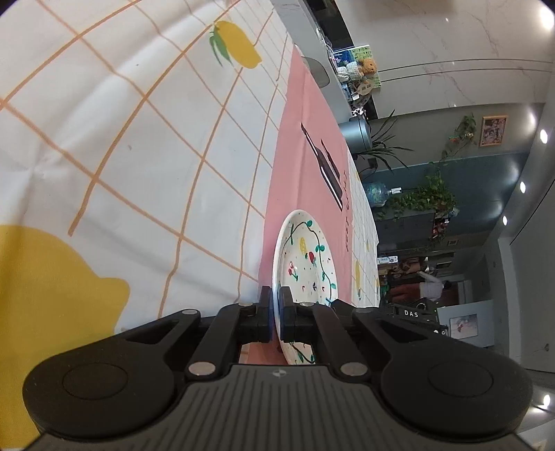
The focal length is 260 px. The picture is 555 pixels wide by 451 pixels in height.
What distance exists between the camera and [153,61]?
0.087m

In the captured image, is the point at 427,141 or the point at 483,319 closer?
the point at 427,141

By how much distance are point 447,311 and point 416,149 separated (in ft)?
9.841

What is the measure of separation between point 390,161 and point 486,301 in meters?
3.267

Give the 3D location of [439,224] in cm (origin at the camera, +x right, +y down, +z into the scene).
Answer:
(219.0, -9.3, 302.7)

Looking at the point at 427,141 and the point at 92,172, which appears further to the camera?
the point at 427,141

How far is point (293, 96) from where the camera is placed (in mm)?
231

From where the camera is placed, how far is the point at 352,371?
0.058 m

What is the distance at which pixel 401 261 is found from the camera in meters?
4.237

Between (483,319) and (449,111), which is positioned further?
(483,319)

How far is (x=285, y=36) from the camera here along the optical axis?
0.250 meters

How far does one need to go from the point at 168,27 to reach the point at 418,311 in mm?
314

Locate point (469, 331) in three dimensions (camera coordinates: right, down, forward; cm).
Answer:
(324.9, 169.0, 325.7)

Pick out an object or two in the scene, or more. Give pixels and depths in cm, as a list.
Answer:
- pink mat (312, 138): 26.2 cm

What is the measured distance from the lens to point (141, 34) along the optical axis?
0.260 feet

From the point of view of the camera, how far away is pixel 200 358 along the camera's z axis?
2.51 inches

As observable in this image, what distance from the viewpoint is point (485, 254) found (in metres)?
3.534

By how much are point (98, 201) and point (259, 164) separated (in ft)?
0.330
